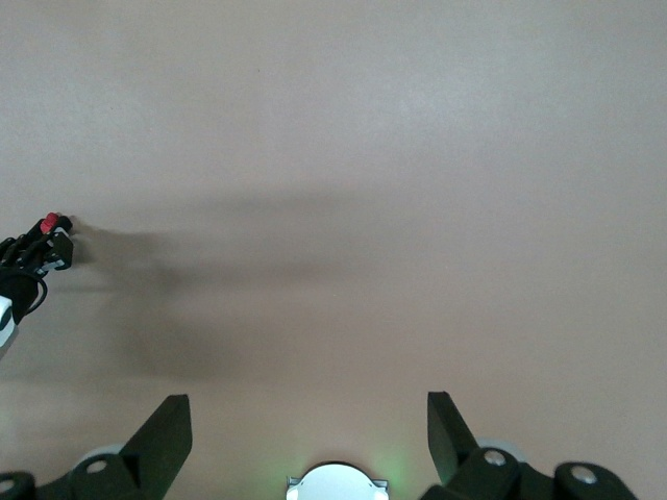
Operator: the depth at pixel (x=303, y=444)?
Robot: 730 mm
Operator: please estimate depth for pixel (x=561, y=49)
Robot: 530 mm
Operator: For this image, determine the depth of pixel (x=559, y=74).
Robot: 538 mm
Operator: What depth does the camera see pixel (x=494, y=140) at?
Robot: 567 mm
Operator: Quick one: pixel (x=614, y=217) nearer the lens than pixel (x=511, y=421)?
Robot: yes
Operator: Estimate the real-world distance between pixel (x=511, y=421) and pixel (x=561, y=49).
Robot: 581 mm
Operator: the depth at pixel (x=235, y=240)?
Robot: 636 mm
